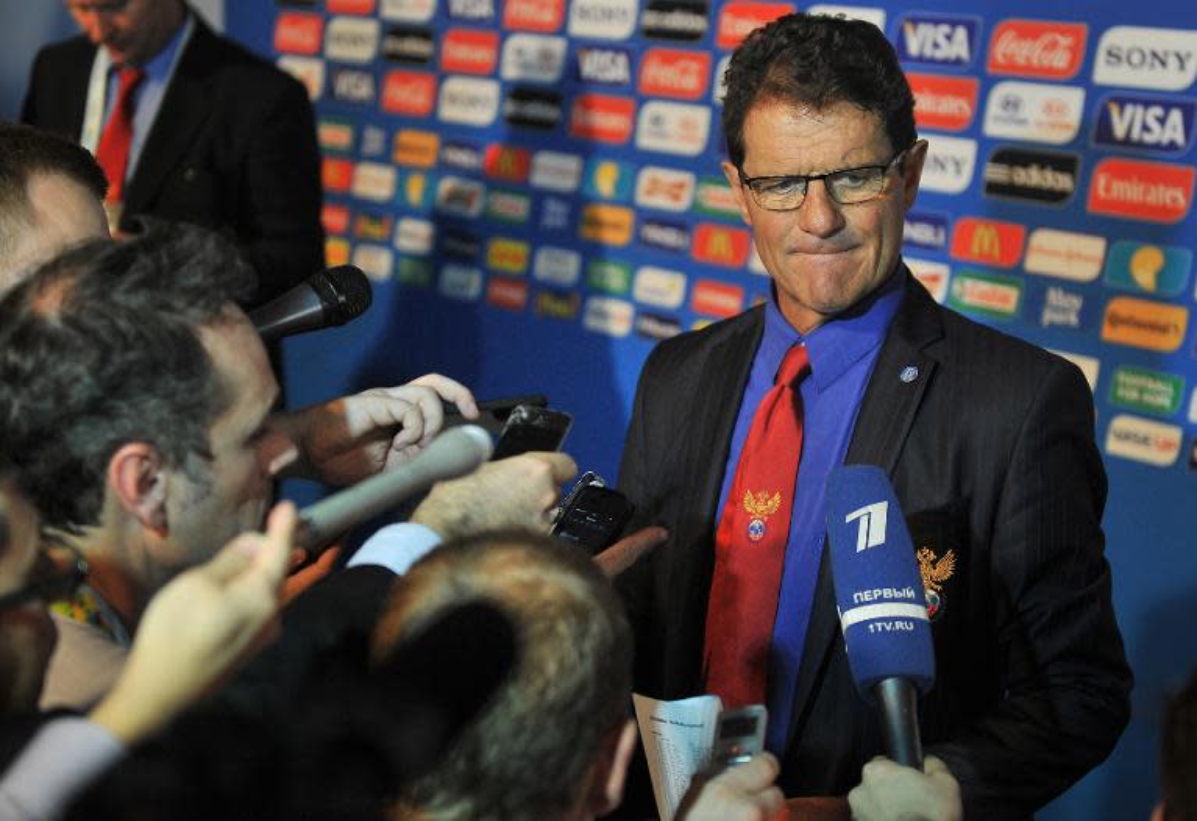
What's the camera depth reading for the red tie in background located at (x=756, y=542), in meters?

1.79

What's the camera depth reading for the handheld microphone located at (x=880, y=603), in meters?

1.48

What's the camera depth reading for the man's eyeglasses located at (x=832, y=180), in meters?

1.79

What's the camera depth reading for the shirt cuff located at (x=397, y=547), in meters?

1.47

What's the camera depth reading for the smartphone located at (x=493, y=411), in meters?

1.72

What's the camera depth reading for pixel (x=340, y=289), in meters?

1.74

